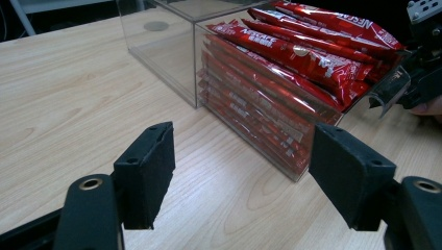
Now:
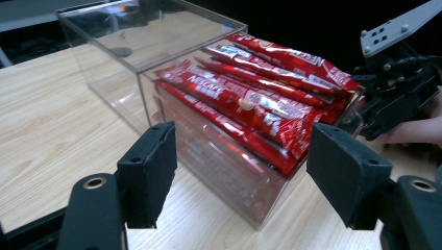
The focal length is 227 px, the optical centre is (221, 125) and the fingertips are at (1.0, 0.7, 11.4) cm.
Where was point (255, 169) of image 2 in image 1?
[307, 109]
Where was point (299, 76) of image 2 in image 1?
[347, 36]
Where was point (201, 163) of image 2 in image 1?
[244, 116]
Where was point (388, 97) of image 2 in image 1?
[430, 68]
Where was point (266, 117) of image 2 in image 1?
[321, 61]
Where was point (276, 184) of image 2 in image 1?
[329, 122]
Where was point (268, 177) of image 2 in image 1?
[319, 117]
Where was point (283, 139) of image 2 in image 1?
[338, 79]
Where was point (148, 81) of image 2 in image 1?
[200, 33]
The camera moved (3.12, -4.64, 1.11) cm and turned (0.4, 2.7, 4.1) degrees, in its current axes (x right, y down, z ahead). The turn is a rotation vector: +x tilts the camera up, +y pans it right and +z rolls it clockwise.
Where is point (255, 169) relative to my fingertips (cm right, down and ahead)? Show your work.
In image 1: (307, 109)
Lens distortion: small
Without the rotation = (307, 109) rotated by (-0.4, -2.7, -4.1) degrees = (294, 105)
Shift in y = 105 − 169 = -64 px
Pixels from centre = 105 − 125 = -20 px
Depth = (focal length × move down − pixels from centre × move ahead) / shift = (227 × (-4.64) − (-20) × 1.11) / (-64) = (-1053.28 − (-22.2)) / (-64) = -1031.08 / (-64) = 16.1 cm
Right of the camera = (x − centre x) × depth / focal length = (255 − 221) × 16.1 / 227 = 2.4 cm
Down from the camera = (y − centre y) × depth / focal length = (169 − 125) × 16.1 / 227 = 3.1 cm
From the fingertips = (right, down, depth) − fingertips = (2.4, 3.1, 16.1) − (1.0, 0.7, 11.4) = (1.4, 2.4, 4.7) cm
Between the fingers? no
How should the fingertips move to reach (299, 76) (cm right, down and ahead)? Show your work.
In image 1: (347, 36)
Lens distortion: small
Without the rotation = (347, 36) rotated by (-0.4, -2.7, -4.1) degrees = (327, 32)
Shift in y = 32 − 76 = -44 px
Pixels from centre = 32 − 125 = -93 px
Depth = (focal length × move down − pixels from centre × move ahead) / shift = (227 × (-4.64) − (-93) × 1.11) / (-44) = (-1053.28 − (-103.23)) / (-44) = -950.05 / (-44) = 21.6 cm
Right of the camera = (x − centre x) × depth / focal length = (299 − 221) × 21.6 / 227 = 7.4 cm
Down from the camera = (y − centre y) × depth / focal length = (76 − 125) × 21.6 / 227 = -4.7 cm
From the fingertips = (right, down, depth) − fingertips = (7.4, -4.7, 21.6) − (1.0, 0.7, 11.4) = (6.4, -5.4, 10.2) cm
Between the fingers? no
